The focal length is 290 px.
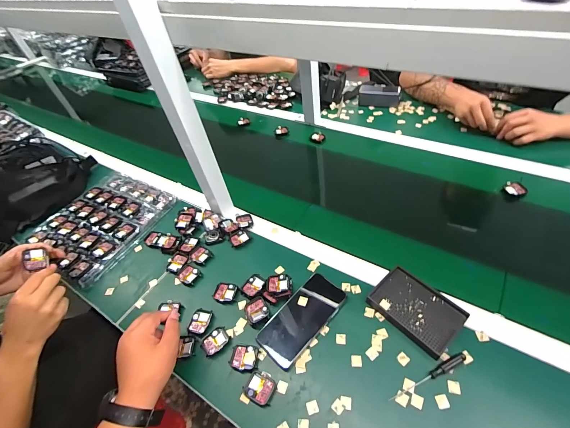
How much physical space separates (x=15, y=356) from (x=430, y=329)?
68.5 cm

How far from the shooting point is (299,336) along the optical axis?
18.89 inches

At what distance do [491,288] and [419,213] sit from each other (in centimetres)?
77.9

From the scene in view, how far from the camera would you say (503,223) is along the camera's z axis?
3.161ft

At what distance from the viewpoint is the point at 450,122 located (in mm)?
841

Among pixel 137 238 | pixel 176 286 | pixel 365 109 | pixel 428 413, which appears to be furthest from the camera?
pixel 365 109

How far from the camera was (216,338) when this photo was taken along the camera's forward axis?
0.499 metres

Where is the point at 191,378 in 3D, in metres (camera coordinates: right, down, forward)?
(-0.150, 0.266, 0.471)

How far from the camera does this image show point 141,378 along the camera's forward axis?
0.403m

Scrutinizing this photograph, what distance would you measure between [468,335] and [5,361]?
0.751 m

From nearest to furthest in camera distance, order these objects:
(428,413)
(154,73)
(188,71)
1. (428,413)
2. (154,73)
3. (188,71)

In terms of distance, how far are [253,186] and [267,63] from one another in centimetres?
78.3

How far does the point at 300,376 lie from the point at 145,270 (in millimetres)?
394

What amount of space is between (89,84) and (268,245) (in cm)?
176.9

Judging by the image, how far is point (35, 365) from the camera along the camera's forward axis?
52.5 cm

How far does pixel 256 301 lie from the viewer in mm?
525

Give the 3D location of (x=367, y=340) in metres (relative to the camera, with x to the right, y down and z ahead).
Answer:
(0.136, 0.207, 0.465)

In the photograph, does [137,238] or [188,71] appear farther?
[188,71]

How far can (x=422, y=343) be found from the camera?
0.440m

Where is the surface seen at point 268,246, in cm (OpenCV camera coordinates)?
(-3.4, 7.1, 62.4)

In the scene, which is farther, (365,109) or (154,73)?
(365,109)

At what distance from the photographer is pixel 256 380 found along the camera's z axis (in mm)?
447

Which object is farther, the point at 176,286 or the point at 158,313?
the point at 176,286
